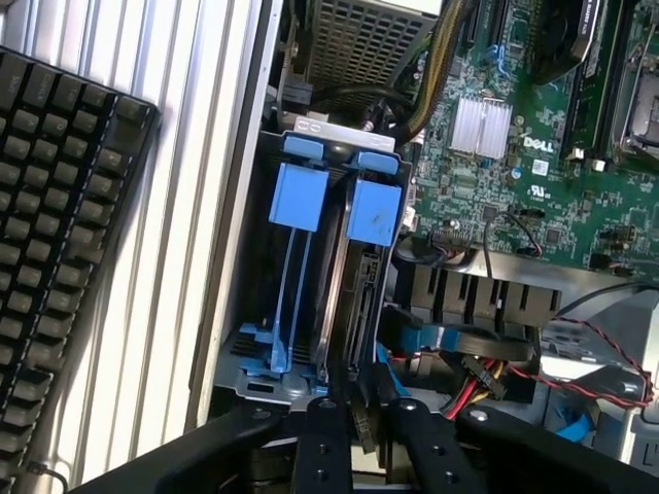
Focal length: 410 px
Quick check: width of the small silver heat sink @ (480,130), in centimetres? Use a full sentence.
The breadth of the small silver heat sink @ (480,130) is about 4.4 cm.
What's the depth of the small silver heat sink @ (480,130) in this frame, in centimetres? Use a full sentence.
The depth of the small silver heat sink @ (480,130) is 31.6 cm.
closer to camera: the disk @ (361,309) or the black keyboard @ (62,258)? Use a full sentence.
Between the disk @ (361,309) and the black keyboard @ (62,258), the one closer to the camera is the disk.
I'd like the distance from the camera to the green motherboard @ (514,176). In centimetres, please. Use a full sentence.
Seen from the camera, the green motherboard @ (514,176) lies at a depth of 32.1 cm.
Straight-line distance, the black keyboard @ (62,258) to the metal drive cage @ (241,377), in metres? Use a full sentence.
The vector from the black keyboard @ (62,258) to the metal drive cage @ (241,377) has a length of 0.184 m.
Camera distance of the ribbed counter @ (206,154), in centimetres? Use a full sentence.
The camera is separated from the ribbed counter @ (206,154) by 32.6 cm.
